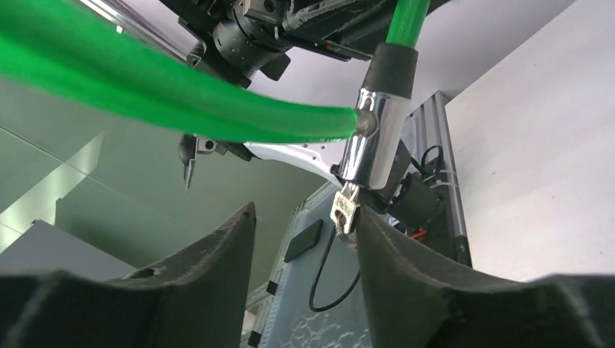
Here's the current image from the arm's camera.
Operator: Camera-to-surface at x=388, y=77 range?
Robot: 4.7in
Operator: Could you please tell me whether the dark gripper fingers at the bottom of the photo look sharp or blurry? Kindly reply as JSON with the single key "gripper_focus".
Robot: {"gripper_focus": "blurry"}
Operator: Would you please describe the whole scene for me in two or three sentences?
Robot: A bright green cable or tube with a shiny metal cylinder at its end crosses the view, above the dark, blurry fingers of a gripper. Behind it are a pale surface on the right, metal framing, black cables, and what looks like a robot arm with black and white parts. The picture is tilted, with a plain grey-green area on the left.
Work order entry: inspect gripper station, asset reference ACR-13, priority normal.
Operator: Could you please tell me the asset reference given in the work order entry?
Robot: The asset reference in the work order entry is ACR-13.
